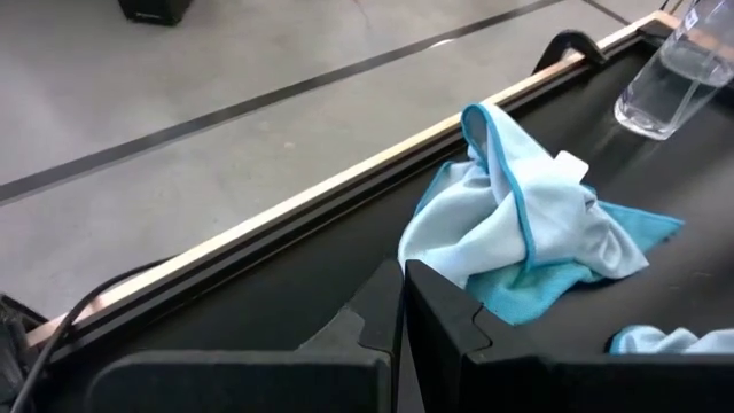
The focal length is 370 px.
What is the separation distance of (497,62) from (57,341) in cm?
220.6

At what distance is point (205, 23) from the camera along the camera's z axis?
196.9cm

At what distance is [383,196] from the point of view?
1.242 feet

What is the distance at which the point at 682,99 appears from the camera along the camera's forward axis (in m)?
0.432

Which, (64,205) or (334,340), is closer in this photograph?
(334,340)

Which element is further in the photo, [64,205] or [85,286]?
[64,205]

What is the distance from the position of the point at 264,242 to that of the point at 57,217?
133.5cm

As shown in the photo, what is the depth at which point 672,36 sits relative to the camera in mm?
420

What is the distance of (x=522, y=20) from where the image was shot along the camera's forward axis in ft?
7.753

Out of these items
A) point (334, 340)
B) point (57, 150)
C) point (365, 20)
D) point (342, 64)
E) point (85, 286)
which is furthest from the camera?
point (365, 20)

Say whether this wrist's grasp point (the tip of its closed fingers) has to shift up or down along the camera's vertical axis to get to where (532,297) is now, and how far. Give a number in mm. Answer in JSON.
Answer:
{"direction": "down", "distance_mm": 50}

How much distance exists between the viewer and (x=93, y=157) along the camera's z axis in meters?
1.399

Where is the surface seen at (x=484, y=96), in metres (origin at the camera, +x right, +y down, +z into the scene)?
(0.568, -0.562, 1.839)

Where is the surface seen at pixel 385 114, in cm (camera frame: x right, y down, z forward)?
(7.2, -43.7, 169.0)

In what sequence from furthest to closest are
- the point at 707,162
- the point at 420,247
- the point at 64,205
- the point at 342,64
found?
1. the point at 342,64
2. the point at 64,205
3. the point at 707,162
4. the point at 420,247

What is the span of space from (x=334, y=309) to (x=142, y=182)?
1.327 meters

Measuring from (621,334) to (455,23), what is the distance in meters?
2.334

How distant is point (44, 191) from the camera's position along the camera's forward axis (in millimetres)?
1296

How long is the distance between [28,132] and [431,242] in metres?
1.823

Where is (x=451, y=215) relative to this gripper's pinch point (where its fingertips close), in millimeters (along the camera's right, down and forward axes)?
(61, -15, 218)

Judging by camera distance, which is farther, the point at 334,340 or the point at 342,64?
the point at 342,64

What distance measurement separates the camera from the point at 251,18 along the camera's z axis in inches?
80.45

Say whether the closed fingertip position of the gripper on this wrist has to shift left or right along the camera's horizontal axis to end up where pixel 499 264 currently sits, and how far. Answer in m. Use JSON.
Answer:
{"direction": "right", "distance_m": 0.092}

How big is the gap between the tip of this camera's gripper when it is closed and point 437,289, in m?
0.027

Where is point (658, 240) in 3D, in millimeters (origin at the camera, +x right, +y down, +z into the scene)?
(290, 30, 369)

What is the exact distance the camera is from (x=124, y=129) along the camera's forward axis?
149.6 centimetres
